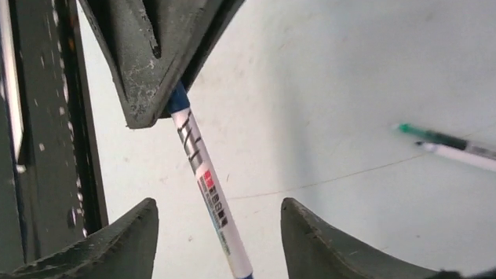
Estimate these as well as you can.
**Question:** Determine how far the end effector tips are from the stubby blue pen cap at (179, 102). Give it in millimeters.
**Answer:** 50 millimetres

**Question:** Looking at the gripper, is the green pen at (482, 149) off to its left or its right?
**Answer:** right

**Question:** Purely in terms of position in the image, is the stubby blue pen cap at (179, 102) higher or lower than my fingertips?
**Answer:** higher

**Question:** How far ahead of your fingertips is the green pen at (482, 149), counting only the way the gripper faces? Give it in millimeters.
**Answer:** 106 millimetres

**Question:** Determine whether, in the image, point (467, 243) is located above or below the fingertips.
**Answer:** below

